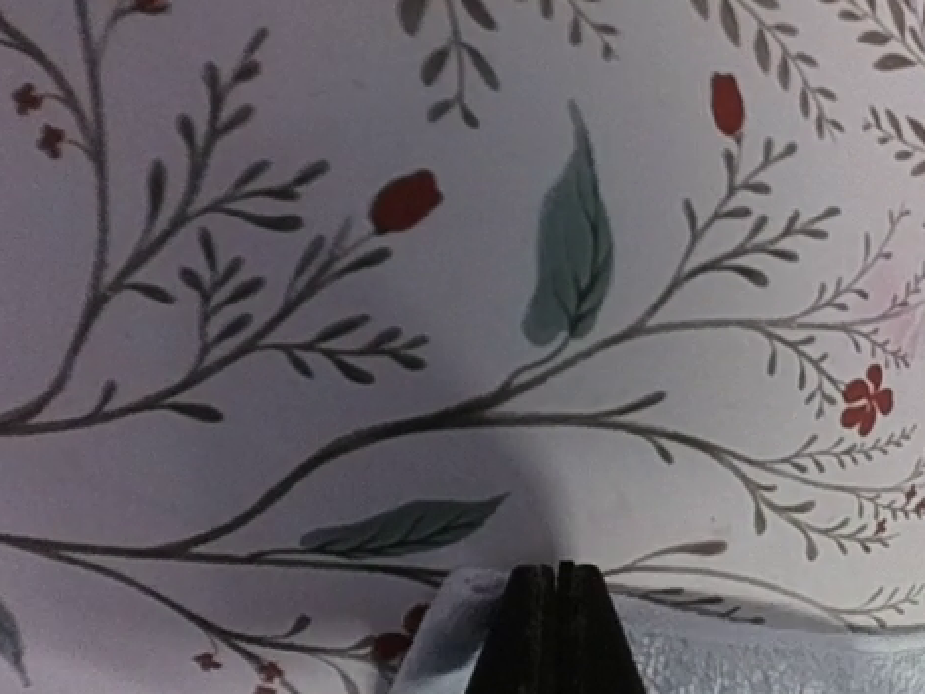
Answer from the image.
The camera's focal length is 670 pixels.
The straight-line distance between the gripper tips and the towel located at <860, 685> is 10.3 cm.
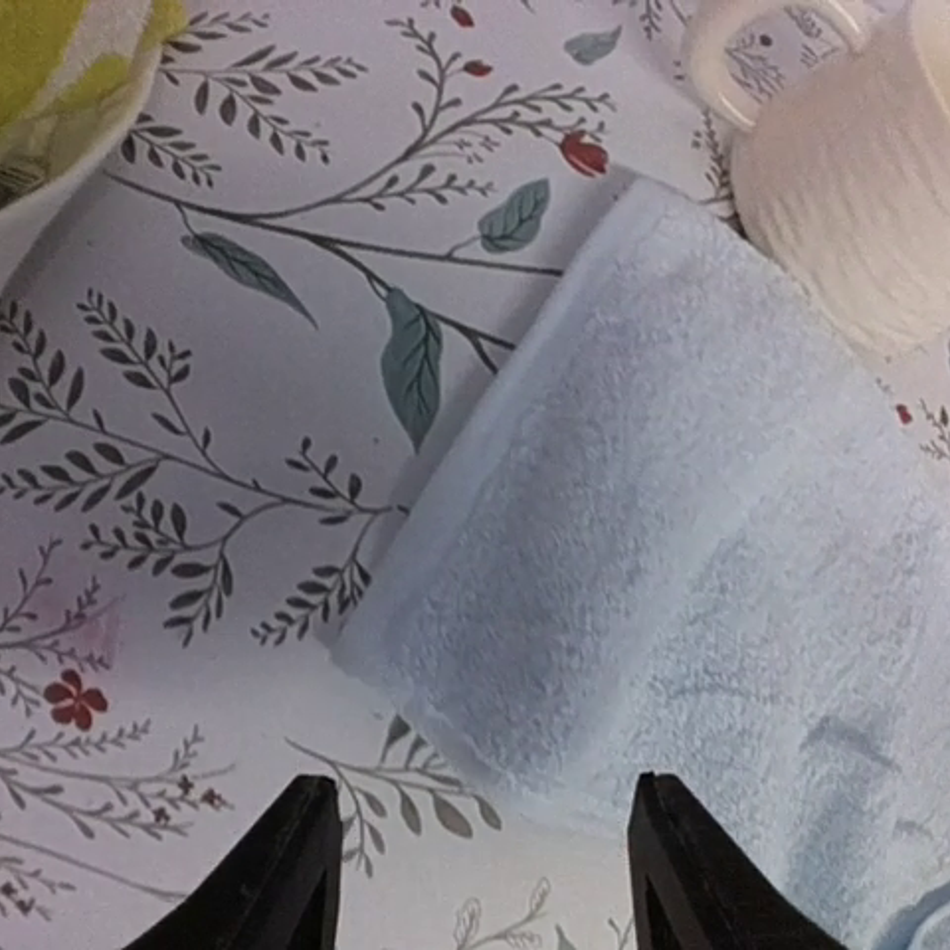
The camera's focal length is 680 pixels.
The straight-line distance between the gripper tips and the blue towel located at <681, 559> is 9.3 cm.
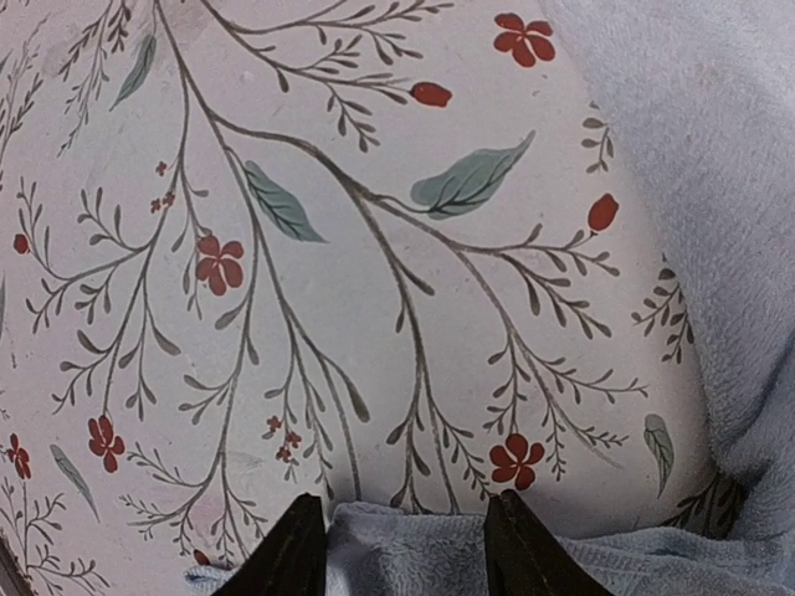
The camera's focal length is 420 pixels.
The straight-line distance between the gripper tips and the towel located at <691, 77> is 13.0 cm.
